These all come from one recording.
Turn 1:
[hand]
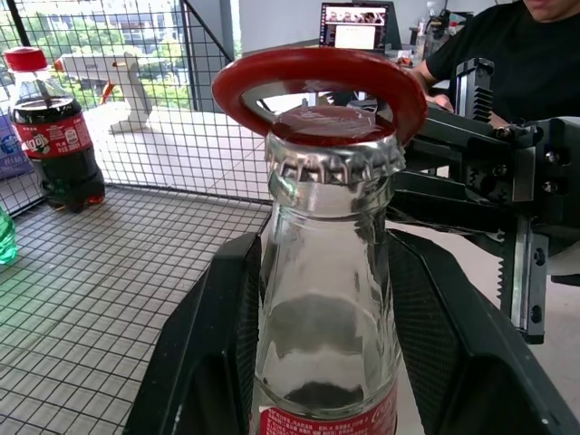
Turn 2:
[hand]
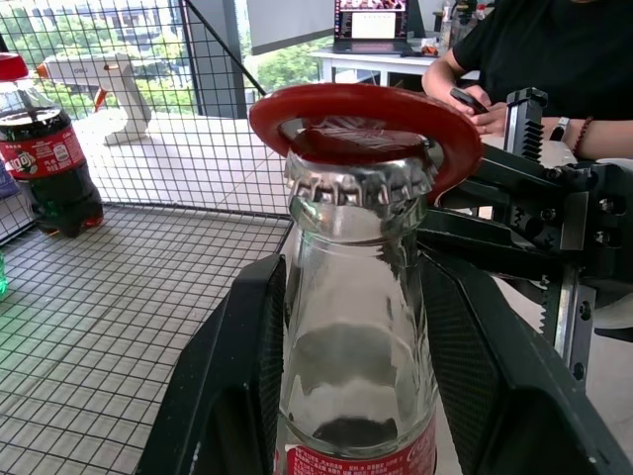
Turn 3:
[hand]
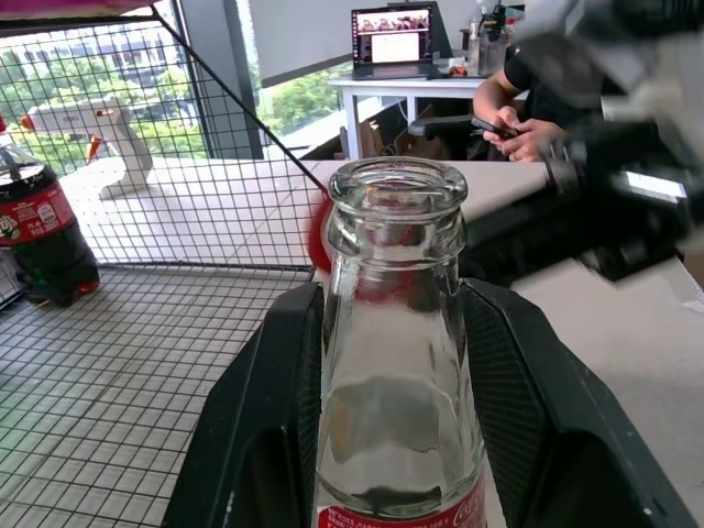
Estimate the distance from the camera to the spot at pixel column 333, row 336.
roughly 98 mm
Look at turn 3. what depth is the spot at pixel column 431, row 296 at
roughly 87 mm
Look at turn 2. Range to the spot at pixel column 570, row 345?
roughly 118 mm
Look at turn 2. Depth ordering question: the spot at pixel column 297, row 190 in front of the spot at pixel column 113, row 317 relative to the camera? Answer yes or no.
yes
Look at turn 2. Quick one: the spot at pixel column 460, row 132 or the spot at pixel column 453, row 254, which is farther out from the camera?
the spot at pixel column 453, row 254
